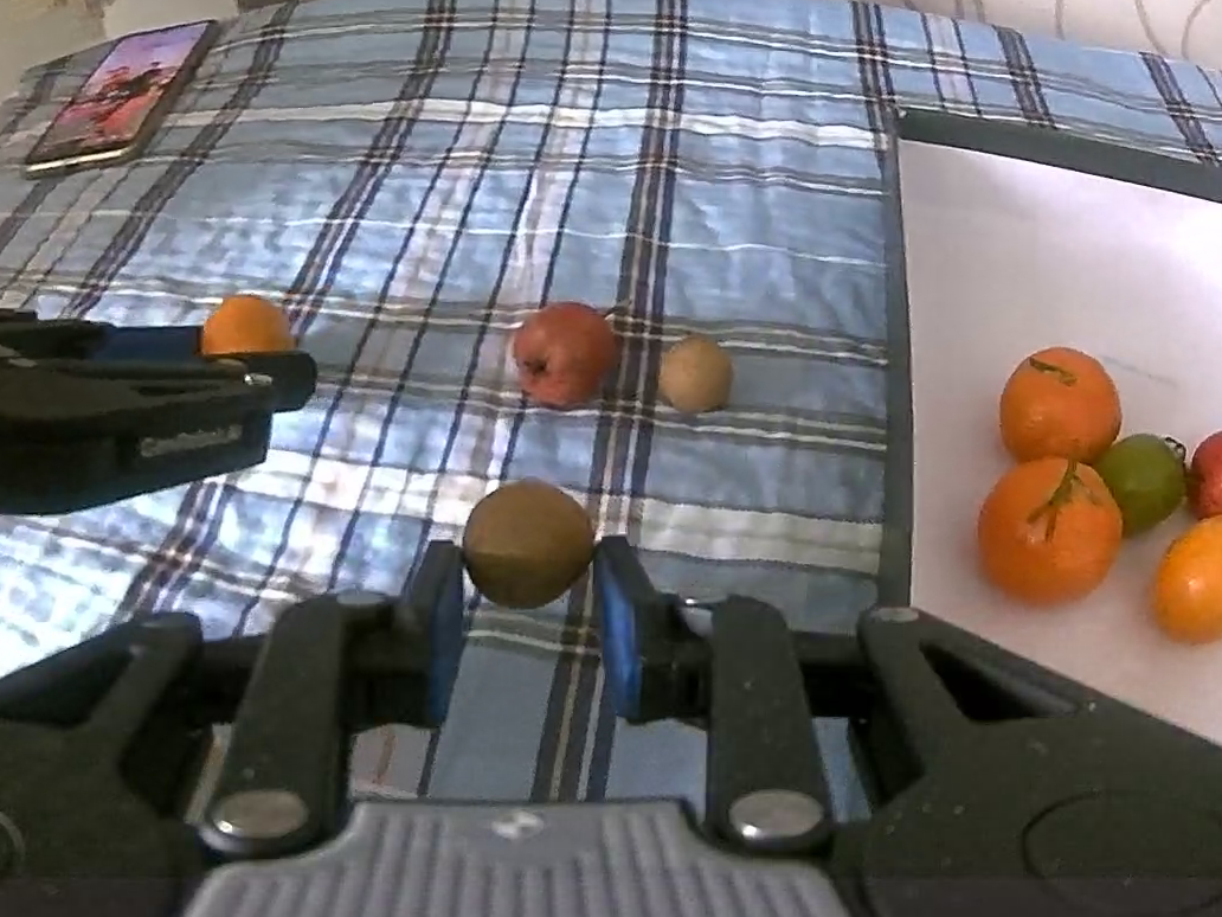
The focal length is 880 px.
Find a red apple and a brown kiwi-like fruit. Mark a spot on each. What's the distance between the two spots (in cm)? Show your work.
Red apple: pixel (563, 347), depth: about 26.2 cm
Brown kiwi-like fruit: pixel (694, 373), depth: about 25.8 cm
Gap across the image: about 4.0 cm
Depth gap = 26.2 - 25.8 = 0.4 cm
Total distance = sqrt(gap across the image^2 + depth gap^2) = sqrt(4.0^2 + 0.4^2) = 4.0 cm
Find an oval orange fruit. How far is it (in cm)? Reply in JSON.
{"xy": [1049, 528], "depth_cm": 18.2}
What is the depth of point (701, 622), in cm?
9.3
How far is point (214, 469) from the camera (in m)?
0.184
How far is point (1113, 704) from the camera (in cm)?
6.0
